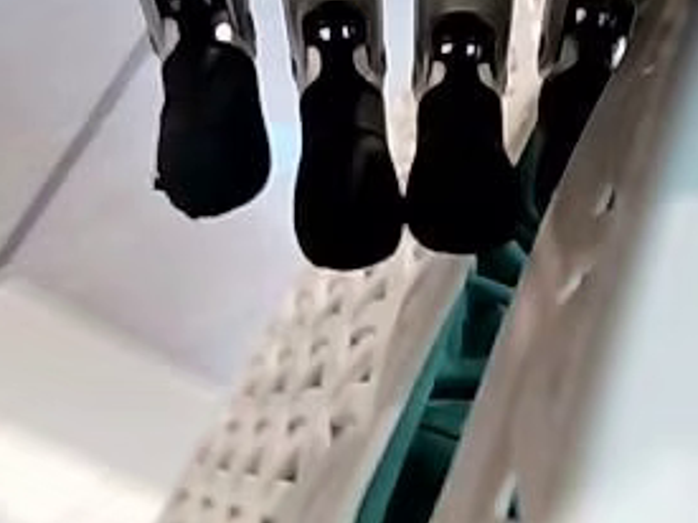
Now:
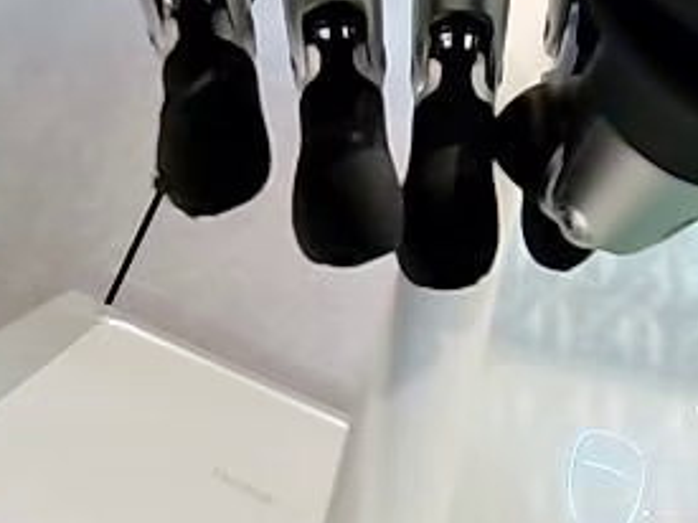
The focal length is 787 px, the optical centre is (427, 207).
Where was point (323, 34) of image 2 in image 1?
on the gripper
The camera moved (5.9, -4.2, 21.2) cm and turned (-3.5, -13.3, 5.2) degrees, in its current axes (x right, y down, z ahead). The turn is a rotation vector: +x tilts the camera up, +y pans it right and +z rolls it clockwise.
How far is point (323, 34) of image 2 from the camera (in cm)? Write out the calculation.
Same point in image 1: it moves with the camera, so can't triangulate
Depth: about 12.3 cm
